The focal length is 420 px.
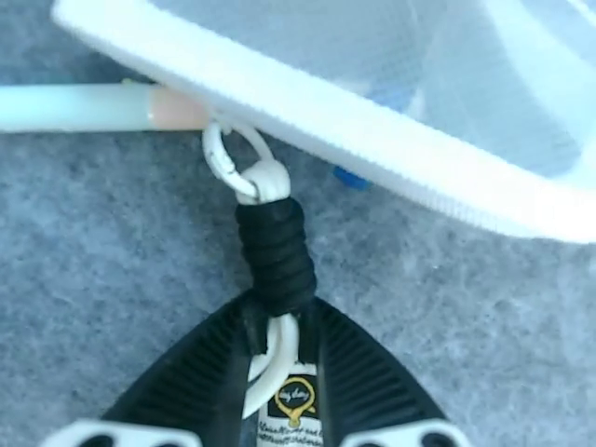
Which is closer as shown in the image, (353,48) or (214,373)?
(214,373)

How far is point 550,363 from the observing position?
0.133 m

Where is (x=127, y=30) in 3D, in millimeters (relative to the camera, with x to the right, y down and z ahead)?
(-37, -39, 86)

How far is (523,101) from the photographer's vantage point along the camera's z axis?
0.396 feet

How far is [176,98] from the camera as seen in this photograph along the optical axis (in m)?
0.109

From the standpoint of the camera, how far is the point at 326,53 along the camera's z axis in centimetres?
11.7

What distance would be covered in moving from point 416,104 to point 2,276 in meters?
0.130

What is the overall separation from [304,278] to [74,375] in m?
0.080

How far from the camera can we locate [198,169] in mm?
121

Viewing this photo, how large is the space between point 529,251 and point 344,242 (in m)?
0.056

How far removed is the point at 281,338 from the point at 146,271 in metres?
0.045

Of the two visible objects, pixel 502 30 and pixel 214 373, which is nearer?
pixel 214 373

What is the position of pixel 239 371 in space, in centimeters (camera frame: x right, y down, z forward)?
(-1.7, 3.6, 10.3)

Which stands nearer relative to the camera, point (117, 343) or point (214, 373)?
point (214, 373)

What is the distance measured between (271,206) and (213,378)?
4.2 centimetres

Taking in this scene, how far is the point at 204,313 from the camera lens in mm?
128

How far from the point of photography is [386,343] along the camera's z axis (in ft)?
0.429

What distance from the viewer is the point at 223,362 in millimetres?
98

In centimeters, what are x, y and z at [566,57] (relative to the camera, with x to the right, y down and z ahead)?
(7.3, -4.7, 11.9)

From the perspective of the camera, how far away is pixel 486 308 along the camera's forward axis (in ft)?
0.426

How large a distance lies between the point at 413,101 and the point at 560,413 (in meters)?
0.111
